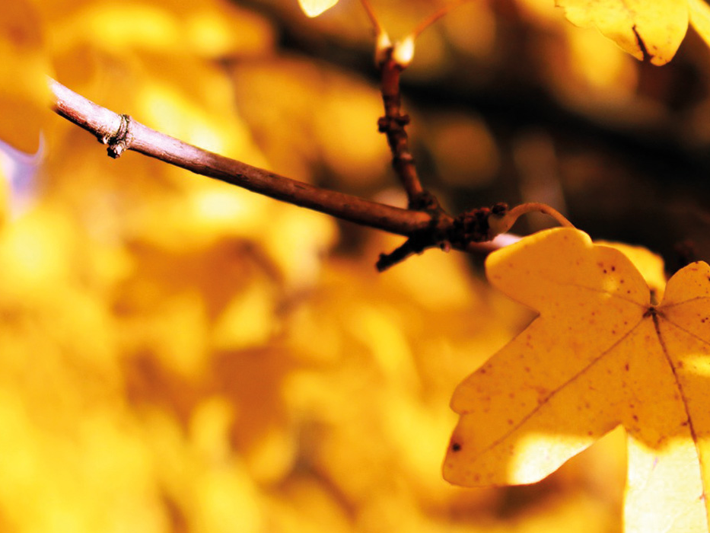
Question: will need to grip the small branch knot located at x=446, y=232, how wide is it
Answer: 8 millimetres.

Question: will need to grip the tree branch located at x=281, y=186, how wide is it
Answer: 3 millimetres.

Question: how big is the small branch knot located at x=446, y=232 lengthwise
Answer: 20 millimetres.

